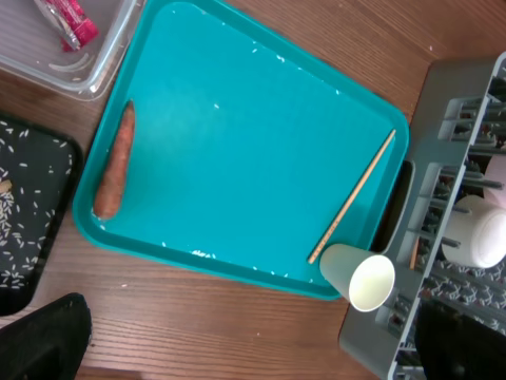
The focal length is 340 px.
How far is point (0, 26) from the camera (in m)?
0.32
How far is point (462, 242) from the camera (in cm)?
51.2
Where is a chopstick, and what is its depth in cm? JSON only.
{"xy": [387, 141], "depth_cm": 52.1}
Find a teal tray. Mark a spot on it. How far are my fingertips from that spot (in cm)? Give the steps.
Where the fingertips would meet: pixel (250, 312), depth ≈ 9.5 cm
Teal tray: pixel (264, 130), depth ≈ 44.0 cm
Ahead = object depth − fingertip depth = 44.0 − 9.5 = 34.5 cm
Right of the fingertips ≈ 1.4 cm
Down from the fingertips ≈ -11.2 cm
Total distance = √(ahead² + right² + down²) = √(34.5² + 1.4² + (-11.2)²) = 36.3 cm
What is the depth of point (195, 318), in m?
0.45
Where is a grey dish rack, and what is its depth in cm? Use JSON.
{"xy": [453, 127], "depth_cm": 47.8}
